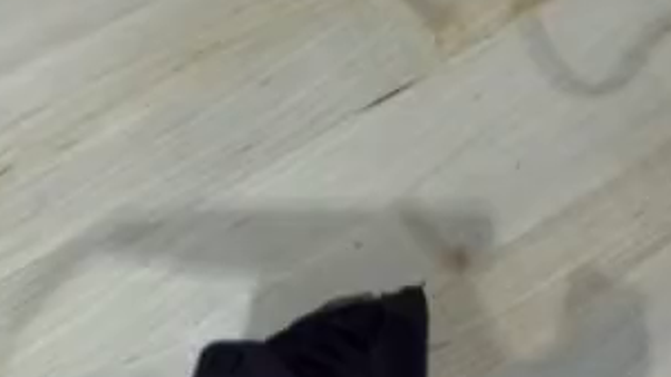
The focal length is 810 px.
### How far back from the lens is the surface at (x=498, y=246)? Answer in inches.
roughly 15.2in

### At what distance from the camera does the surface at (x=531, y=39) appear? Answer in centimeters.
roughly 40.5cm

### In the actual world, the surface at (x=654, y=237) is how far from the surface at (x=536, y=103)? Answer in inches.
roughly 3.5in

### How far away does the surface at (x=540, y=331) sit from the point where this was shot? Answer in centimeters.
roughly 38.0cm

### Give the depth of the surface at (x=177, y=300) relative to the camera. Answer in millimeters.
roughly 371mm

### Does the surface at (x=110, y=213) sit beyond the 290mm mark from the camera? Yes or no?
yes

